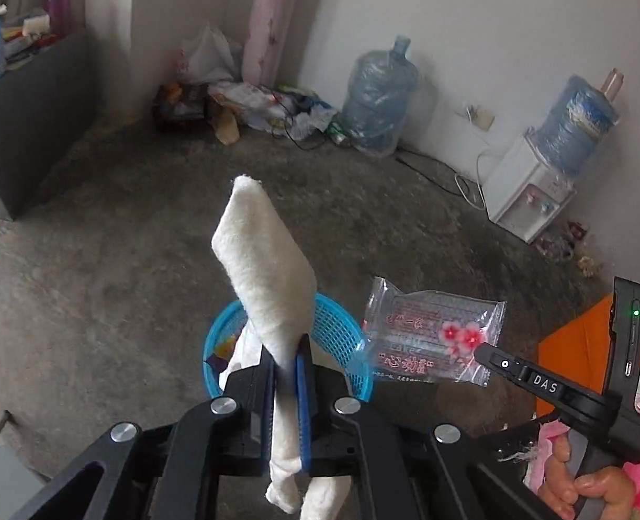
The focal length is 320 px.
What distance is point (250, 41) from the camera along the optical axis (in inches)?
42.30

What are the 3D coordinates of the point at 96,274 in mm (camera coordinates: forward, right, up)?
(635, -535, -34)

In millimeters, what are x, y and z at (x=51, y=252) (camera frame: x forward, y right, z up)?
(618, -692, 23)

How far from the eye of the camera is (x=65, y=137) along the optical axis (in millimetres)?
781

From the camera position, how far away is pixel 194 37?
3.337 ft

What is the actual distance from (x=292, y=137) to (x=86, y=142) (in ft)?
2.555

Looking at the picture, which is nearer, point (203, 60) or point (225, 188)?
point (225, 188)

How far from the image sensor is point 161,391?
54.7 centimetres

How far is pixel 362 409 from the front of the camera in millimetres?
78

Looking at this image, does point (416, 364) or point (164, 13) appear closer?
point (416, 364)

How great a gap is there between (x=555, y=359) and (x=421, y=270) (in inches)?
22.44

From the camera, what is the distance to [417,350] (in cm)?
27.6

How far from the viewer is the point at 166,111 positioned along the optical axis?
928 millimetres

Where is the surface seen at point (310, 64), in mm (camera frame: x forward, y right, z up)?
(1279, -25, 898)

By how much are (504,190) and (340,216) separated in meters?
0.792

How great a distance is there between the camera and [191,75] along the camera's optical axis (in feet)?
3.415

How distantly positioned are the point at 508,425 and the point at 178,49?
1.747 m

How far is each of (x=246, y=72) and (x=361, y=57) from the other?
1.615ft

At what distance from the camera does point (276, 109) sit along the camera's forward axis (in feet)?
3.576

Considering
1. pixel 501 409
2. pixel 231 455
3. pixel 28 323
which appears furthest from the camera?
pixel 501 409

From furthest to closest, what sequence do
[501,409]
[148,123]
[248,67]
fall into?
[248,67], [148,123], [501,409]

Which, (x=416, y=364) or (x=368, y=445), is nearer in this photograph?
(x=368, y=445)

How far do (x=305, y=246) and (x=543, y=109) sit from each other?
1.258m
